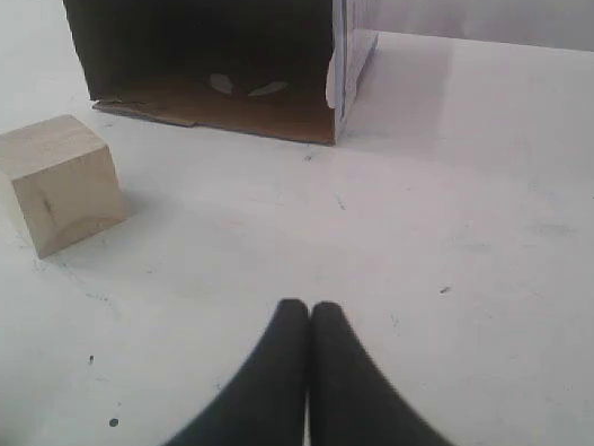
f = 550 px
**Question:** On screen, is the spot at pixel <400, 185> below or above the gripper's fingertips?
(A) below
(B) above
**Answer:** B

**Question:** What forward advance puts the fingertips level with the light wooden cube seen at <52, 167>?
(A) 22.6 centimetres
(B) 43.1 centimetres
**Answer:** A

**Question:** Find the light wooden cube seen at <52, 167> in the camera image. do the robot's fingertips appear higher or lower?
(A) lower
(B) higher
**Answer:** A

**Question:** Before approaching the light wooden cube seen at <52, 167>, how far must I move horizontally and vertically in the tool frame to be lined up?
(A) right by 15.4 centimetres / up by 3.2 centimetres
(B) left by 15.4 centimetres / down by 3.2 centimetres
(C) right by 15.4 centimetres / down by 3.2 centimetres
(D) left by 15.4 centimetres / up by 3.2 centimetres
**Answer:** B

